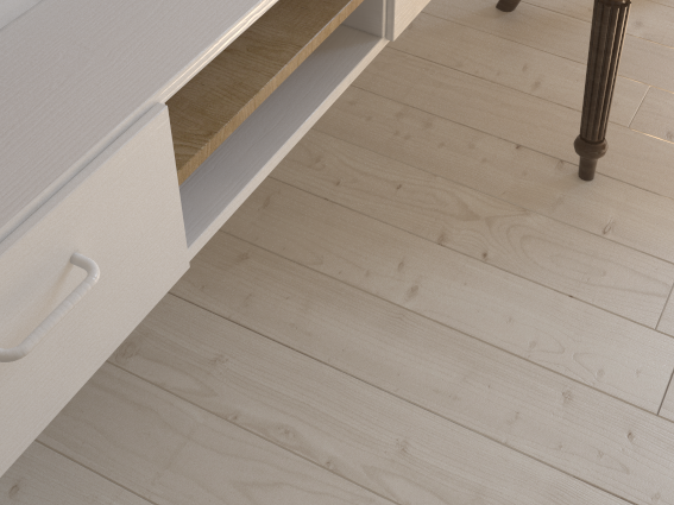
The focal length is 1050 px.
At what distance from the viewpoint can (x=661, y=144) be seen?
1.45 m

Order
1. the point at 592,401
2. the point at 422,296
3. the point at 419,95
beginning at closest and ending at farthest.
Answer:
1. the point at 592,401
2. the point at 422,296
3. the point at 419,95

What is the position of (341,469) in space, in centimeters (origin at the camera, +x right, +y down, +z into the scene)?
(1, 22, 112)

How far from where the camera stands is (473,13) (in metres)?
1.67

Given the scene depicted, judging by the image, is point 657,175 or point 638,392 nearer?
point 638,392

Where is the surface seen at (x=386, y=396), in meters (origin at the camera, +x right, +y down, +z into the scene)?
(0.06, 0.15, 1.18)

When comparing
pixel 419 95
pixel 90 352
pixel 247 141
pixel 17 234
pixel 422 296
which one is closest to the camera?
pixel 17 234

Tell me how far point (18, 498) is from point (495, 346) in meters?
0.52

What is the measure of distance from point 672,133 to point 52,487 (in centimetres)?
93

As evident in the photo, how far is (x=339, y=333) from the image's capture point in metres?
1.23

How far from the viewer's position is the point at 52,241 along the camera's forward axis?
78cm

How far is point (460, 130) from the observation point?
1471 millimetres

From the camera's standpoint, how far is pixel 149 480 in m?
1.12

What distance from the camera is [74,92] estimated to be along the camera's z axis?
0.83 m

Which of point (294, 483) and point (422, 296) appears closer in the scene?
point (294, 483)

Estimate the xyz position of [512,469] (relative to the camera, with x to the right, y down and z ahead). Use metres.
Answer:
(0.18, 0.22, 1.11)

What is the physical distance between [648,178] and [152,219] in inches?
30.5

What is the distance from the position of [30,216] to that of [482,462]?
569 millimetres

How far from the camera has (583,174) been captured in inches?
54.9

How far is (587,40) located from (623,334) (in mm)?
582

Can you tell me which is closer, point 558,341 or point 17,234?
point 17,234

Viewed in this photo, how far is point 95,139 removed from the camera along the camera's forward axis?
0.80 meters

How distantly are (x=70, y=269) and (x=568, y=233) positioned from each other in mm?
722
